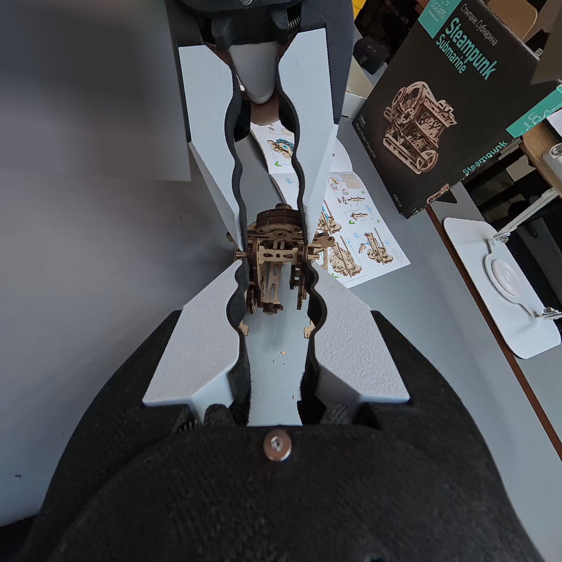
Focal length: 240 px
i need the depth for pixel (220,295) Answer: 4.0 in
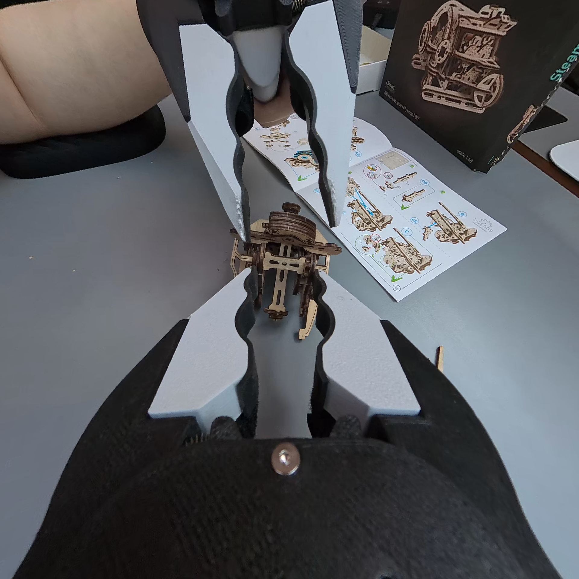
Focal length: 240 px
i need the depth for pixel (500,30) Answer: 8.1 in
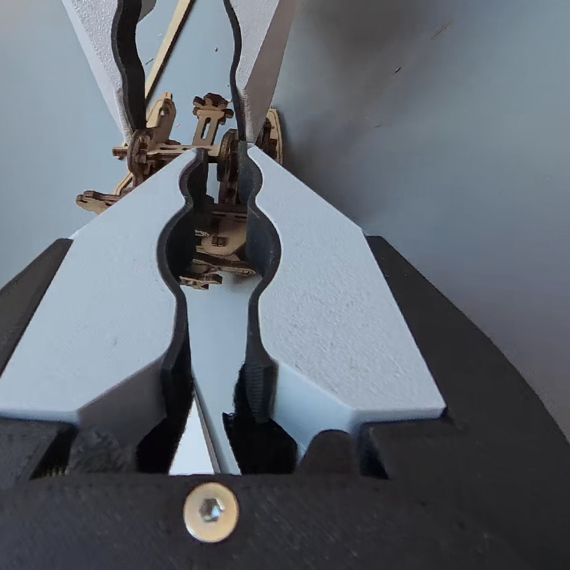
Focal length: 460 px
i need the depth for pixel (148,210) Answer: 3.9 in
